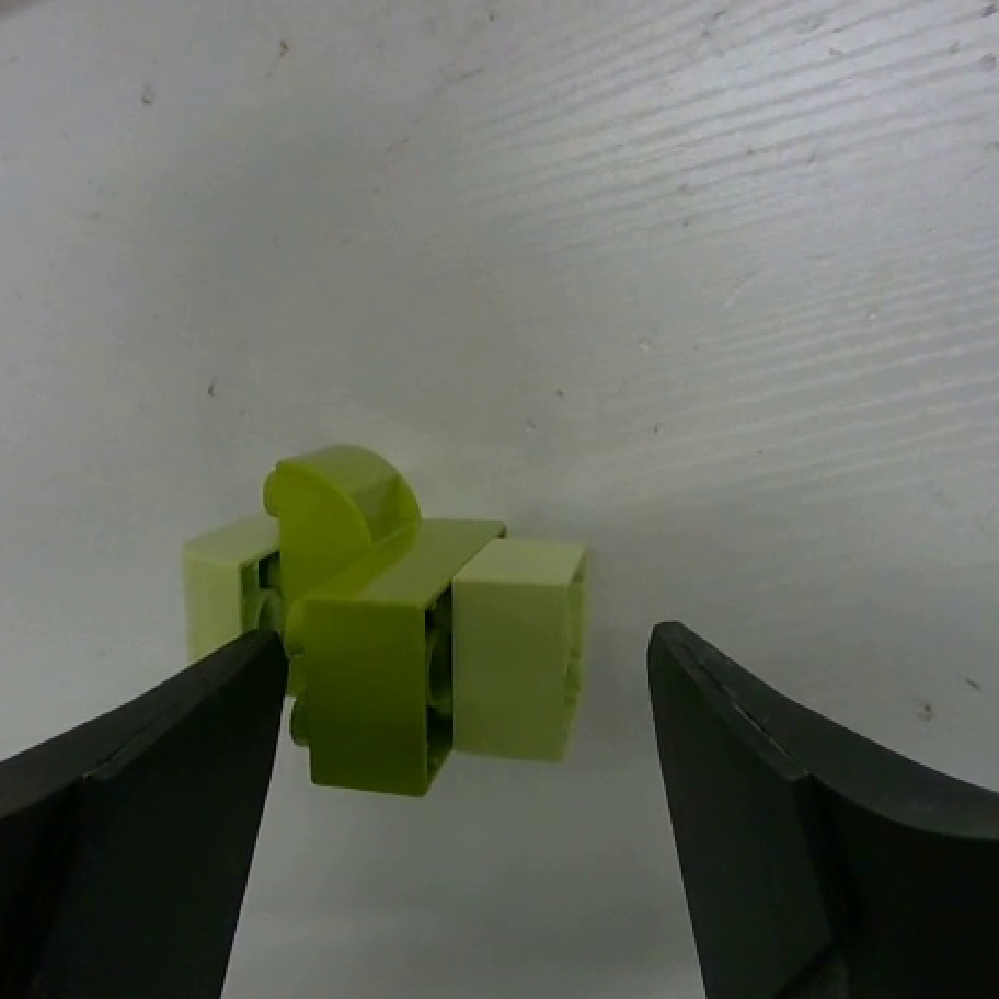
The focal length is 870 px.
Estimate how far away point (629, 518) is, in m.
0.183
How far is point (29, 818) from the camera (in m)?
0.071
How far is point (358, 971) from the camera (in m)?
0.221
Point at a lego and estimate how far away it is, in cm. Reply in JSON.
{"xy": [518, 596], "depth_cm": 14.0}
